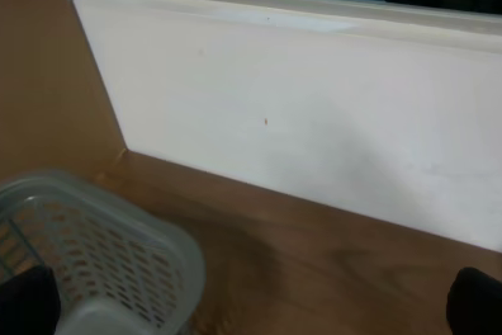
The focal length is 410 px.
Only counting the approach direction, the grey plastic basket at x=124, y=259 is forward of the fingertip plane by 31.9 cm.
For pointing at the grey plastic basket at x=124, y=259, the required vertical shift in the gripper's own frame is down.
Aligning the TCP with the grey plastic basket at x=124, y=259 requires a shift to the left.
